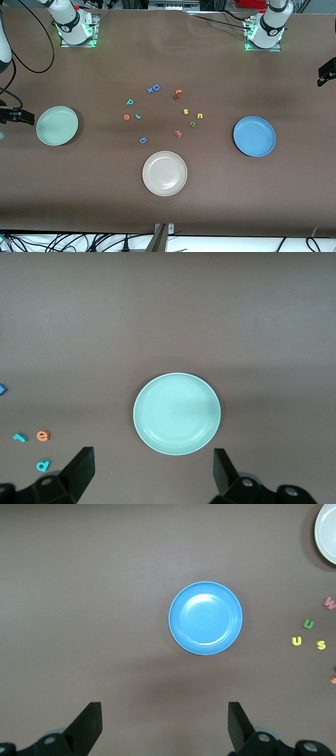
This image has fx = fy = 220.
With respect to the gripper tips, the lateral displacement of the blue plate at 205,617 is 8.2 cm to the right.
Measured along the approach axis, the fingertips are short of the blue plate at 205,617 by 43.3 cm.
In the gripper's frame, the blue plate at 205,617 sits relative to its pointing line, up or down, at 4.6 cm up.
